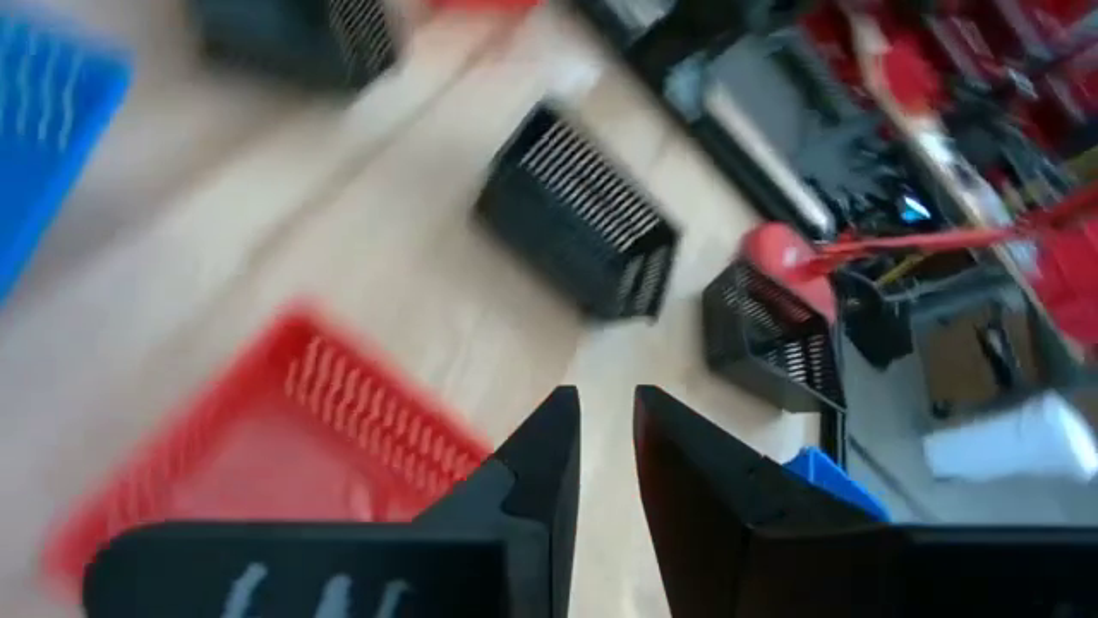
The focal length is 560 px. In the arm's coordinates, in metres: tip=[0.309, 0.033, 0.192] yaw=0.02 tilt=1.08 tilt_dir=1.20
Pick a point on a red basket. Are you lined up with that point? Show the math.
Red basket: pixel (311, 440)
Where the gripper would land if lowered vertically: (309, 561)
Gap right in the image: about -0.013 m
Gap up in the image: about 0.050 m
Image right, in the arm's axes = (cos(yaw), sin(yaw)) = (cos(0.02), sin(0.02)) = (1.000, 0.020)
Image up, in the arm's axes = (-sin(yaw), cos(yaw)) = (-0.020, 1.000)
Move = gap right * image right + gap up * image up = -0.013 * (1.000, 0.020) + 0.050 * (-0.020, 1.000) = (-0.014, 0.050) m
New position = tip + move = (0.309, 0.033) + (-0.014, 0.050) = (0.295, 0.083) m
Length of the move = sqrt((-0.014)^2 + 0.050^2) = 0.052 m
Lined up (within 0.02 m)? 0.052 >= 0.02, so no
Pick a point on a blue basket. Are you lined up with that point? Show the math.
Blue basket: pixel (62, 76)
Where the gripper would land if lowered vertically: (309, 561)
Gap right in the image: about -0.149 m
Gap up in the image: about 0.154 m
Image right, in the arm's axes = (cos(yaw), sin(yaw)) = (cos(0.02), sin(0.02)) = (1.000, 0.020)
Image up, in the arm's axes = (-sin(yaw), cos(yaw)) = (-0.020, 1.000)
Move = gap right * image right + gap up * image up = -0.149 * (1.000, 0.020) + 0.154 * (-0.020, 1.000) = (-0.152, 0.151) m
New position = tip + move = (0.309, 0.033) + (-0.152, 0.151) = (0.157, 0.184) m
Length of the move = sqrt((-0.152)^2 + 0.151^2) = 0.214 m
Lined up (within 0.02 m)? 0.214 >= 0.02, so no
